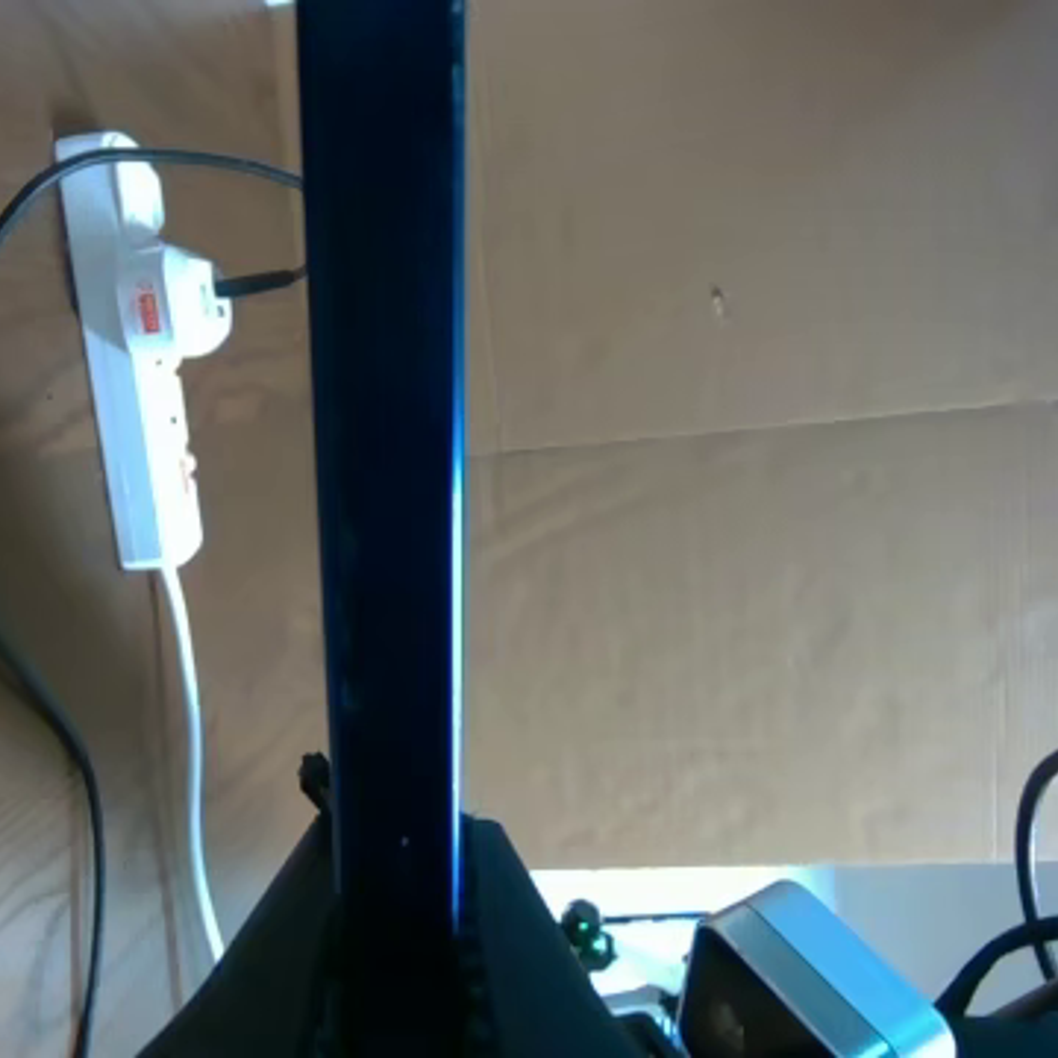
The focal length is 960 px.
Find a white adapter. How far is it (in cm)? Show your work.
Location: (154, 312)
Endpoints: (130, 163), (194, 551)
Apparent size = sqrt((194 - 130)**2 + (551 - 163)**2) = 393 px
Real size ~ 19.3 cm
Distance = focal length * real size / apparent size = 960 * 19.3 / 393 = 47.1 cm
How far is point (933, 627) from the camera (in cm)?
84.7
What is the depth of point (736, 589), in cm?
87.2
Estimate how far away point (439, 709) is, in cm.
6.7
